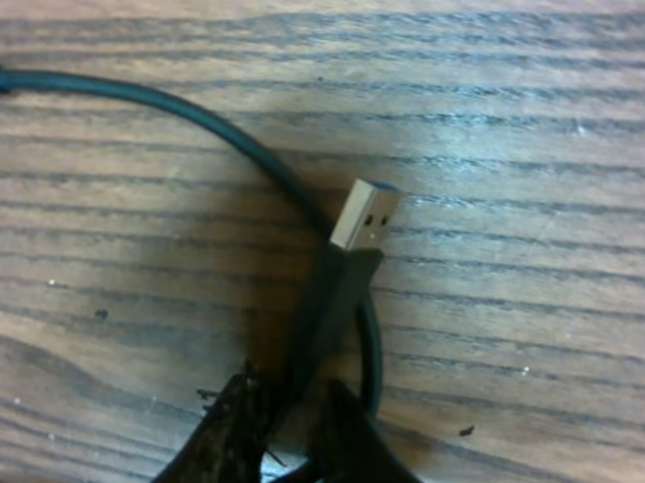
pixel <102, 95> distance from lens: 95 millimetres
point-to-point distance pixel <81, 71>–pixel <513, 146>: 97 millimetres
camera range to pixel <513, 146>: 94 millimetres
